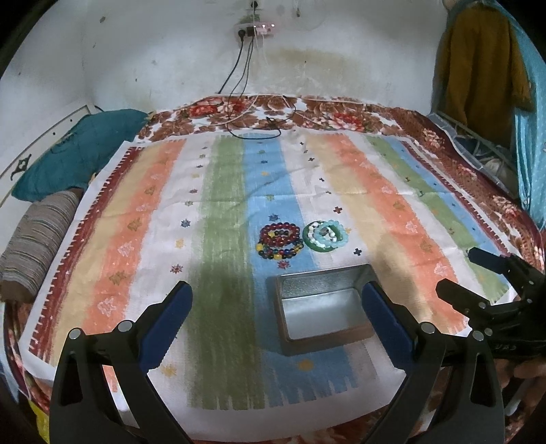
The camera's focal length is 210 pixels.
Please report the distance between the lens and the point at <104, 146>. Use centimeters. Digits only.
55.4

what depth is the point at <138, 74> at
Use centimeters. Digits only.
68.0

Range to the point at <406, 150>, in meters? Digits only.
0.768

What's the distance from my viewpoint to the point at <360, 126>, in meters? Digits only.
0.846

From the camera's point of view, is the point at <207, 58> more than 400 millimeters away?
Yes.

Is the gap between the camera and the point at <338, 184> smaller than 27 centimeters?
No.

